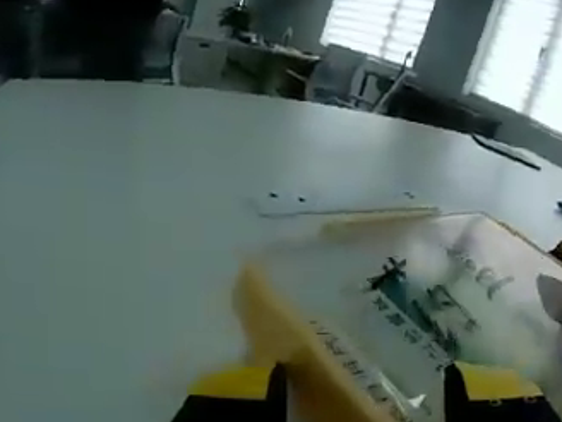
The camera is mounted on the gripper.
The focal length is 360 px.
(1) Between pixel (295, 204) and the table at (69, 227), what's closest to the camera? Use a full sentence.
Solution: Between pixel (295, 204) and the table at (69, 227), the one closer to the camera is the table at (69, 227).
(2) closer to camera: pixel (242, 398) or pixel (242, 23)? Use a full sentence.
Solution: When pixel (242, 398) and pixel (242, 23) are compared by distance to the camera, the closer is pixel (242, 398).
(3) From the camera, how far is pixel (213, 76) in inches? Use a full sentence.
Solution: In this image, the depth of pixel (213, 76) is roughly 131.7 in.
(4) Is pixel (542, 271) nearer to the camera than pixel (273, 103), or the other way round? Use a full sentence.
Solution: From the camera's viewpoint, the closer of pixel (273, 103) and pixel (542, 271) is pixel (542, 271).
